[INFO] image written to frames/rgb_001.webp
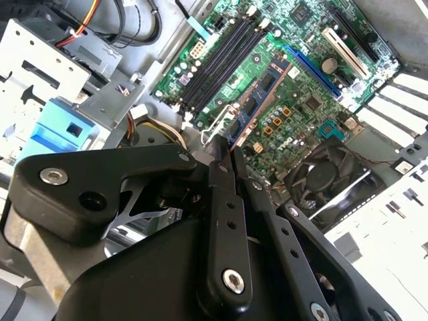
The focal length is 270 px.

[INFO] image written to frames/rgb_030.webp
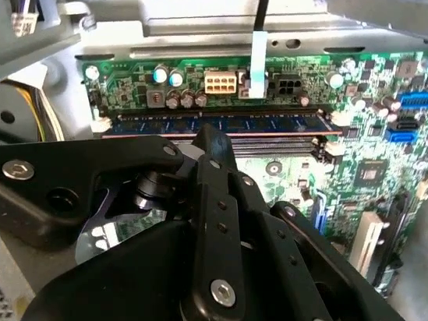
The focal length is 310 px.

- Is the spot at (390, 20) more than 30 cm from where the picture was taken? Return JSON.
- {"result": false}
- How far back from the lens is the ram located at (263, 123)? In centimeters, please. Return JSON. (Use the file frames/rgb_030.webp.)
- {"result_cm": 18.3}
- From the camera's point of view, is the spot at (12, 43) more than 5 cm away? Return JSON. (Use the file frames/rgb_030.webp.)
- {"result": true}
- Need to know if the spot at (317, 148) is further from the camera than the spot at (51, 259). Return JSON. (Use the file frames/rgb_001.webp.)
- {"result": true}
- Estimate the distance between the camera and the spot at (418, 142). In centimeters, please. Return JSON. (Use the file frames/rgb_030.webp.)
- {"result_cm": 22.1}
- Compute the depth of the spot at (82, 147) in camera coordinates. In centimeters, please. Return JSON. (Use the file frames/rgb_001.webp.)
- {"result_cm": 23.6}
